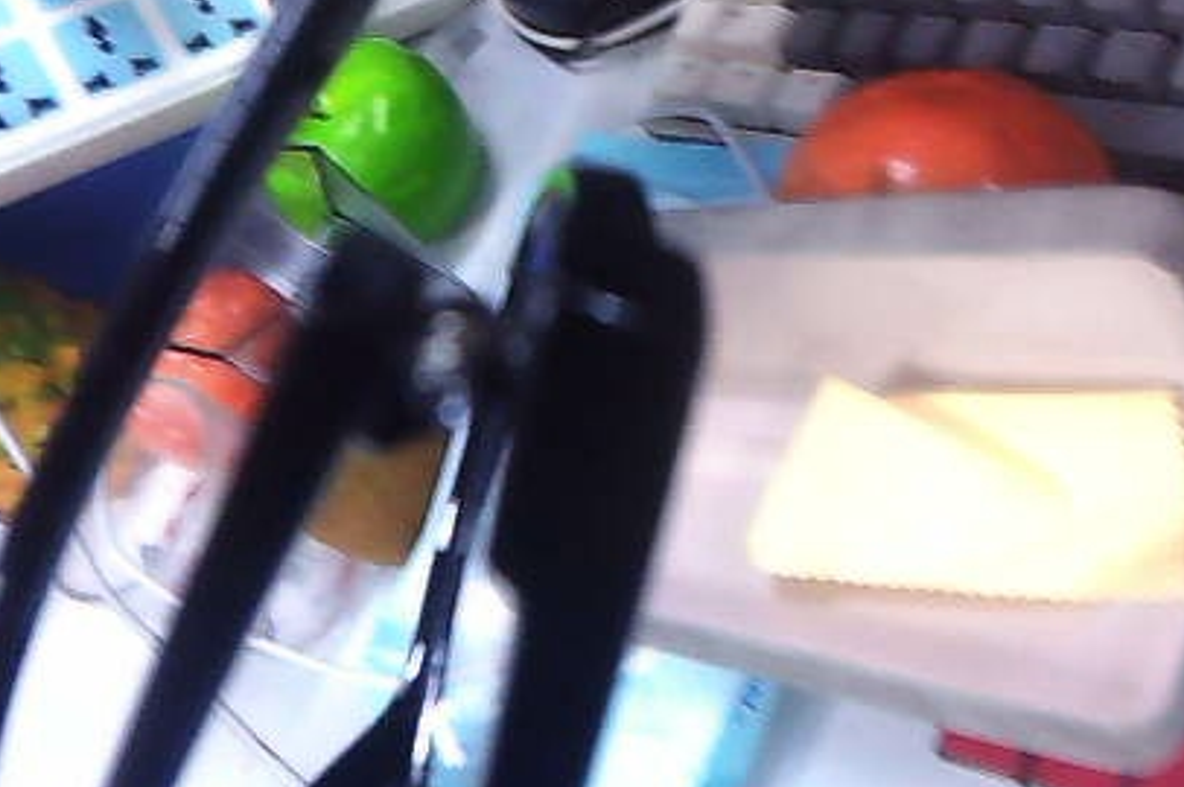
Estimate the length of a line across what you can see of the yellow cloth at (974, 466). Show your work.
Actual span ≈ 4.3 cm
Endpoints: (970, 594), (977, 393)
Span in the image = √((977 − 970)² + (594 − 393)²) = 201 px
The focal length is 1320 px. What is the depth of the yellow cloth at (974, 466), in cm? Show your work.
Depth = focal length × actual span ÷ span in the image = 1320 × 4.3 ÷ 201 = 28.2 cm
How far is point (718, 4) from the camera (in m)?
0.432
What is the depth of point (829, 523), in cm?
28.8
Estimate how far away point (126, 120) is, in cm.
50.6
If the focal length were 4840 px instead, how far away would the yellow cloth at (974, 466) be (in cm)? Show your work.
Depth = focal length × actual span ÷ span in the image = 4840 × 4.3 ÷ 201 = 103.5 cm
